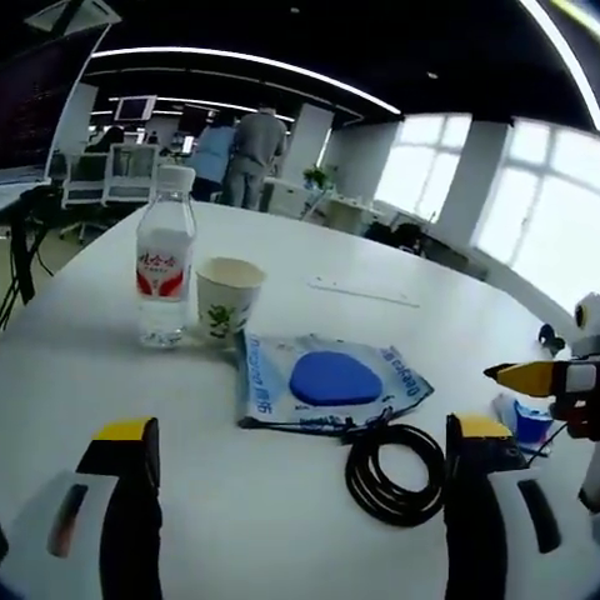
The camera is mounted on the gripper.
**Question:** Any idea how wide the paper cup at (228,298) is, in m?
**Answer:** Approx. 0.059m.

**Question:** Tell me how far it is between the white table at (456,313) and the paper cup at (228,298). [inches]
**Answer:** Approx. 26.1in.

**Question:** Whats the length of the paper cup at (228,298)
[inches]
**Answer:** Approx. 3.7in.

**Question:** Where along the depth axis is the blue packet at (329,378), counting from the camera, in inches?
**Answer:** Approx. 10.8in.

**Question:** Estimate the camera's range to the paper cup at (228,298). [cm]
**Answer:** Approx. 24.8cm.

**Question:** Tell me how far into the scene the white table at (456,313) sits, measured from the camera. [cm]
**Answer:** Approx. 65.2cm.

